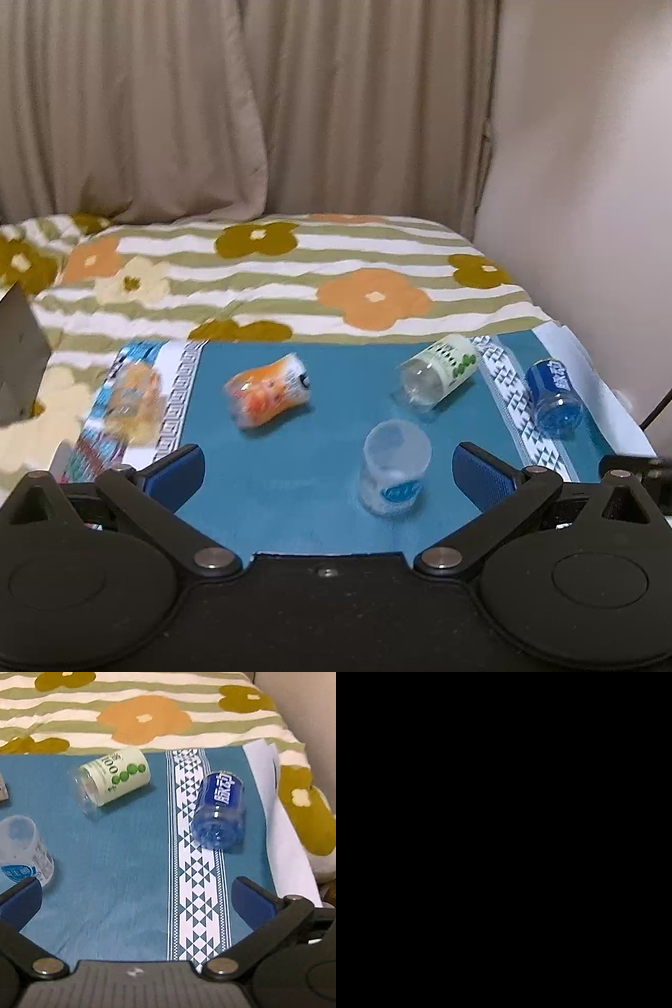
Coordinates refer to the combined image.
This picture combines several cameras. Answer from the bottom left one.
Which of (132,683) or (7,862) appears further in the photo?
(132,683)

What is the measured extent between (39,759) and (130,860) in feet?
0.855

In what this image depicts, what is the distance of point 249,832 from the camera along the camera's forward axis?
40.4 cm

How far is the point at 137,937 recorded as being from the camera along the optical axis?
0.311 metres

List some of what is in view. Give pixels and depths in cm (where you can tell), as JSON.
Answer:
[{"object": "blue cup", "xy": [220, 809], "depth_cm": 34.6}, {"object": "green cup", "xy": [112, 781], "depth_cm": 37.9}, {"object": "clear cup", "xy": [21, 849]}]

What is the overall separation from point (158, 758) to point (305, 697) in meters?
0.790

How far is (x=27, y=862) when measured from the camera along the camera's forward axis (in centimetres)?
28.4

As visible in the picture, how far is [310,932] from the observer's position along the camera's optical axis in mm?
87

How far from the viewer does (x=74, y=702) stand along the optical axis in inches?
35.55

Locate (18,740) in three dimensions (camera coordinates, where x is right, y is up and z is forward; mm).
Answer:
(-455, 299, 789)

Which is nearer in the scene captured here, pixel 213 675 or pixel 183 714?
pixel 183 714

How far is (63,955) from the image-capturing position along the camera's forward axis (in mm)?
289

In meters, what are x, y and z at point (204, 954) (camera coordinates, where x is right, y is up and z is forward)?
(0.042, -0.124, 0.303)

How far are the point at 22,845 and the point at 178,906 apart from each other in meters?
0.191

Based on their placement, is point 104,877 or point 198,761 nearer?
point 104,877

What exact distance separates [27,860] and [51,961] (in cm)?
25.4

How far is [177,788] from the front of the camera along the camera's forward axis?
0.444m

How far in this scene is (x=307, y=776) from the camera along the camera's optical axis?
0.648 meters
